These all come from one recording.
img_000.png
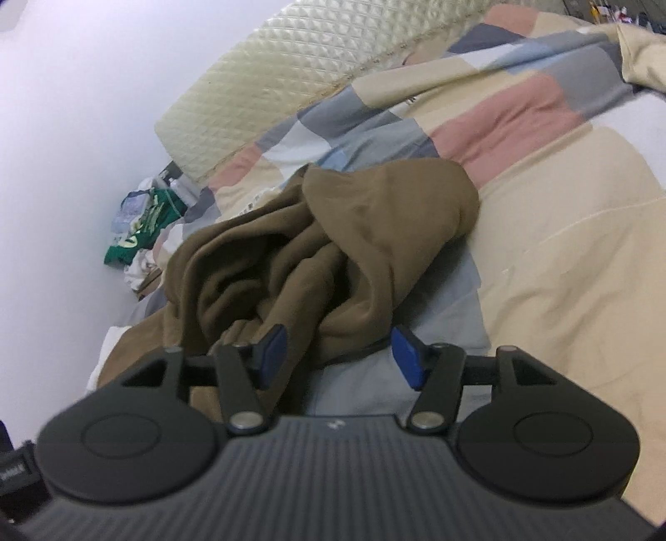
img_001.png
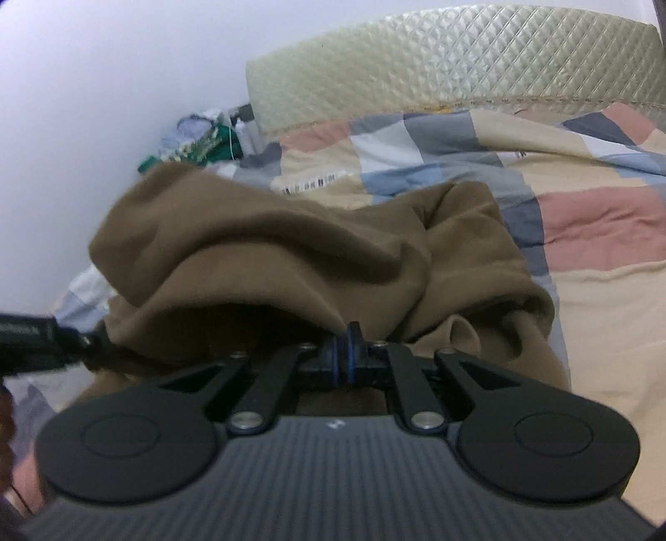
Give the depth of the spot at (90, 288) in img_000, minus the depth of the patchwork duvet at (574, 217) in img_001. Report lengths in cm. 71.8
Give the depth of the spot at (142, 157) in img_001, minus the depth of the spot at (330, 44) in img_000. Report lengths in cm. 29.8
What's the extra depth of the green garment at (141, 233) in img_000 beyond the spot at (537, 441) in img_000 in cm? 116.0
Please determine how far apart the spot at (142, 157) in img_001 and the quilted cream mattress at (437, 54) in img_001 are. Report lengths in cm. 133.4
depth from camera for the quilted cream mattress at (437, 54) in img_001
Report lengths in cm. 84.7
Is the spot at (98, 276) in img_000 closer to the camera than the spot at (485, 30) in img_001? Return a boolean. false
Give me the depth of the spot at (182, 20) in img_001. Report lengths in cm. 107.3
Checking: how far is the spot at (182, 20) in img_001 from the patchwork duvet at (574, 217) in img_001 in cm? 180.5
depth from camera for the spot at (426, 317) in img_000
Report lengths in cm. 25.9
